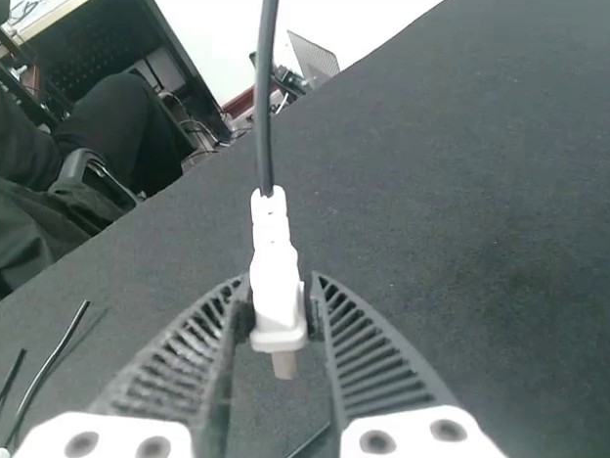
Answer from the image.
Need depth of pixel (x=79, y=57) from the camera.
approximately 1603 mm
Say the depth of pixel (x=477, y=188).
approximately 308 mm
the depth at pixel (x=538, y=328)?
approximately 244 mm
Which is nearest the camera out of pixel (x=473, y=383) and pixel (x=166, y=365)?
pixel (x=166, y=365)
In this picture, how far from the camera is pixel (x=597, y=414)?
approximately 212 mm
